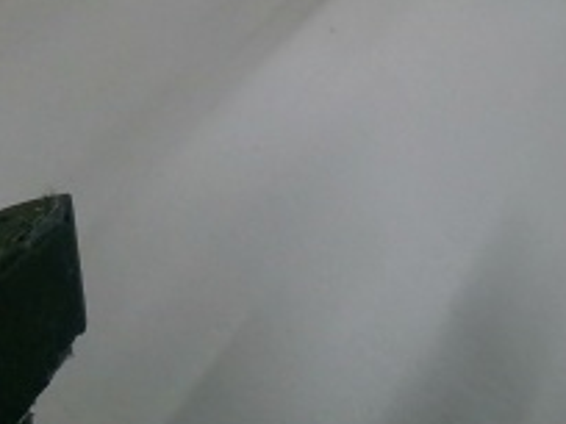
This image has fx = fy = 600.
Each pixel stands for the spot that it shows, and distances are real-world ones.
The distance separating pixel (384, 134) and pixel (215, 320) is roughly 6.9 cm.
The distance separating pixel (104, 70) and pixel (181, 389) is roughly 9.5 cm.
The distance separating pixel (309, 126) and pixel (342, 397) is roughly 7.4 cm.
Pixel (342, 397) sits 13.0 cm from the camera.
Between pixel (309, 126) and pixel (215, 320), the one closer to the camera is pixel (215, 320).
